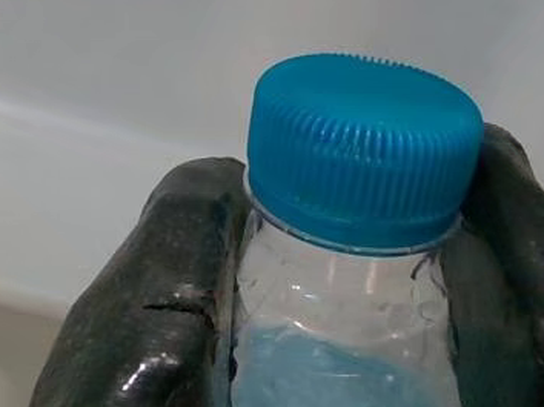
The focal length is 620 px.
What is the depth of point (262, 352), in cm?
8.0
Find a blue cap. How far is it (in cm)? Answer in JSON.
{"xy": [364, 151], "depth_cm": 6.8}
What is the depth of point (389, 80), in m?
0.082
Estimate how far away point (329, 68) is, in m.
0.085
